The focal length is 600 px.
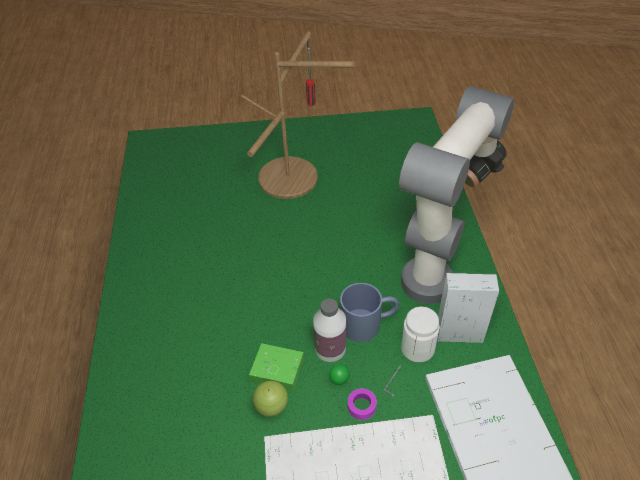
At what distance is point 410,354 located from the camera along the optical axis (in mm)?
1113

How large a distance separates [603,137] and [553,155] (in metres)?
0.281

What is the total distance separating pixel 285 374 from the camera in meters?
1.091

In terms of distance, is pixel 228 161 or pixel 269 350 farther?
pixel 228 161

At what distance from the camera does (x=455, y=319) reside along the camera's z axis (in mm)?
1101

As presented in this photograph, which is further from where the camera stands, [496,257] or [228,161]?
[496,257]

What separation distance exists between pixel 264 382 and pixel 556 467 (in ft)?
1.669

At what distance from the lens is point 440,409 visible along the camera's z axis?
1.047 meters

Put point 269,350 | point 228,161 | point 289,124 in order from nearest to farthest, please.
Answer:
point 269,350
point 228,161
point 289,124

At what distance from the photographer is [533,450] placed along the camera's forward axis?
991 millimetres

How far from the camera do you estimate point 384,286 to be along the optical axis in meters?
1.253

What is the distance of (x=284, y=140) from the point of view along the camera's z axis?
1392 mm

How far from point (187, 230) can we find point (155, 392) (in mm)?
403

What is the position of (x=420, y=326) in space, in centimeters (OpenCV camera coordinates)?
(17.9, 15.4, 106.5)

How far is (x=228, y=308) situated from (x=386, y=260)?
35.0 centimetres

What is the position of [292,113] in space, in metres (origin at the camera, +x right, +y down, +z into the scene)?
(-0.126, -0.581, 2.773)

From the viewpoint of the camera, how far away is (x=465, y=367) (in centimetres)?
110.1

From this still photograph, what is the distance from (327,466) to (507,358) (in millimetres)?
388

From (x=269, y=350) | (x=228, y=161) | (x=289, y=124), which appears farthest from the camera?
(x=289, y=124)

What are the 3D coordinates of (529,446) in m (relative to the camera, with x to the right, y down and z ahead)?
(0.352, 0.348, 0.996)

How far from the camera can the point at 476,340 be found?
1.147 meters

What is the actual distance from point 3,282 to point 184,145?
3.322 feet
